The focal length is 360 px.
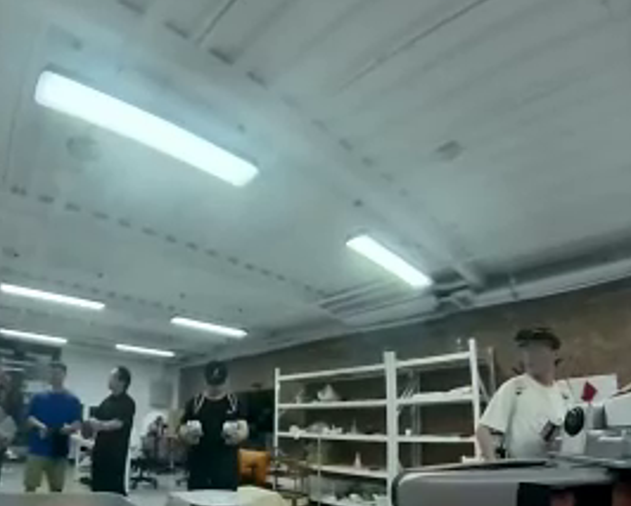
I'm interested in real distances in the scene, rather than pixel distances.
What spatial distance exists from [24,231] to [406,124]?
12.055 ft

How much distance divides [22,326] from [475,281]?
6943 millimetres

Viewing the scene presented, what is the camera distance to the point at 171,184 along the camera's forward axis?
2.791 meters

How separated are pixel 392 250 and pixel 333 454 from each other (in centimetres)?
321.2

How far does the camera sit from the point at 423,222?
3240mm

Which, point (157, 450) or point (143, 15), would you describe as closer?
point (143, 15)

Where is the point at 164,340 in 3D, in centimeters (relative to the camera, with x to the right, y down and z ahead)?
(-263.2, 147.4, 578.9)

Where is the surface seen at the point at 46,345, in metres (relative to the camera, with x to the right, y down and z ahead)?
(-4.869, 1.478, 5.291)

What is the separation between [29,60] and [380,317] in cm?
456.4

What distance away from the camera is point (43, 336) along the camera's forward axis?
197.09 inches

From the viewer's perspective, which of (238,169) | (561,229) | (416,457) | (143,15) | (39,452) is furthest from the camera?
(416,457)

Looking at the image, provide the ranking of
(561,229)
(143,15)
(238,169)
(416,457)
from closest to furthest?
(143,15), (238,169), (561,229), (416,457)

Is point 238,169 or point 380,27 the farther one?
point 238,169

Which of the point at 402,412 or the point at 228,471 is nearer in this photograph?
the point at 228,471

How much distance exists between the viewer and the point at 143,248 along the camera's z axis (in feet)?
11.127

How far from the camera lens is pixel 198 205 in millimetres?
3087

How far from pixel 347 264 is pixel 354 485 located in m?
2.970

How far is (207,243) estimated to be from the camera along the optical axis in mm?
3696

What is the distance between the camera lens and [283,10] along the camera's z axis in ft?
5.490

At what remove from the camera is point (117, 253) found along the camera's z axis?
12.256ft

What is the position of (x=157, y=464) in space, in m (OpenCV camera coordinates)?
(-2.768, 3.658, 5.195)

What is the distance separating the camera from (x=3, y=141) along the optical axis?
2.069m

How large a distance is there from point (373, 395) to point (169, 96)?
4324 mm
